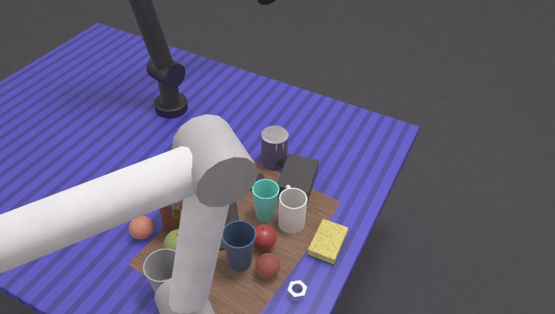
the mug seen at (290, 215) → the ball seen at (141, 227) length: 35.2 centimeters
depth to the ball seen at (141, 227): 115.1 centimeters
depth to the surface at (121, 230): 120.5 centimeters
